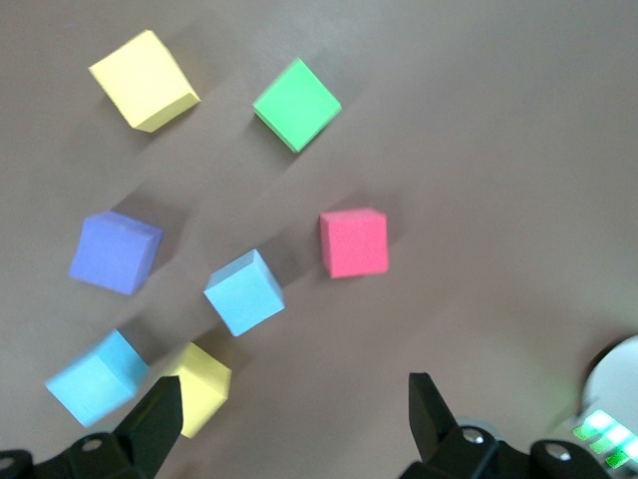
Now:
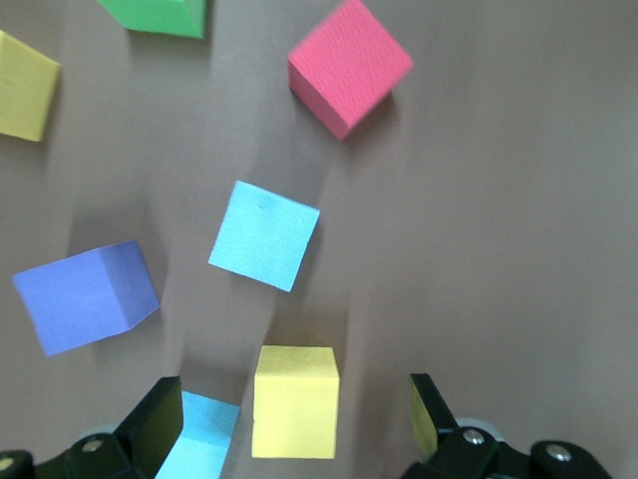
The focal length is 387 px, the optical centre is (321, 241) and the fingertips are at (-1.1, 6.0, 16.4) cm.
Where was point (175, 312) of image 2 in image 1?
[153, 288]
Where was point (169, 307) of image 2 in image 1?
[152, 283]
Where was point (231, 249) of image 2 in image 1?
[221, 294]
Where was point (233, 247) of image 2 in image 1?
[223, 294]
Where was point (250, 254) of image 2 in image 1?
[230, 304]
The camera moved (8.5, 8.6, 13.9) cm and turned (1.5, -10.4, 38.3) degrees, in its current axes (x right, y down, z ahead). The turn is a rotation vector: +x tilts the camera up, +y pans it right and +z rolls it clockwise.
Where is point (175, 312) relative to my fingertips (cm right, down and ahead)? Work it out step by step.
Same point in image 1: (153, 288)
Lens distortion: small
Corrected for the turn = (153, 288) rotated by (-1.5, 10.4, -38.3) degrees = (290, 363)
Disparity in x = 290 - 175 = 115 px
Pixels from centre = 290 - 321 = -31 px
Depth = (focal length * move right - pixels from centre * move ahead) / disparity = (387 * 8.5 - (-31) * 13.9) / 115 = (3289.5 - (-430.9)) / 115 = 3720.4 / 115 = 32.4 cm
Right of the camera = (x - centre x) * depth / focal length = (175 - 321) * 32.4 / 387 = -12.2 cm
Down from the camera = (y - centre y) * depth / focal length = (312 - 241) * 32.4 / 387 = 5.9 cm
From the fingertips = (right, down, depth) - fingertips = (-12.2, 5.9, 32.4) - (-1.1, 6.0, 16.4) = (-11.1, -0.1, 16.0) cm
Between the fingers? no
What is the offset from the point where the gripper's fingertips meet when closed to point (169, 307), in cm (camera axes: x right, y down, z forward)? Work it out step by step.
Same point in image 1: (152, 283)
Lens distortion: small
Corrected for the turn = (152, 283) rotated by (-1.5, 10.4, -38.3) degrees = (286, 360)
Disparity in x = 286 - 169 = 117 px
Pixels from centre = 286 - 321 = -35 px
Depth = (focal length * move right - pixels from centre * move ahead) / disparity = (387 * 8.5 - (-35) * 13.9) / 117 = (3289.5 - (-486.5)) / 117 = 3776 / 117 = 32.3 cm
Right of the camera = (x - centre x) * depth / focal length = (169 - 321) * 32.3 / 387 = -12.7 cm
Down from the camera = (y - centre y) * depth / focal length = (307 - 241) * 32.3 / 387 = 5.5 cm
From the fingertips = (right, down, depth) - fingertips = (-12.7, 5.5, 32.3) - (-1.1, 6.0, 16.4) = (-11.6, -0.5, 15.9) cm
Between the fingers? no
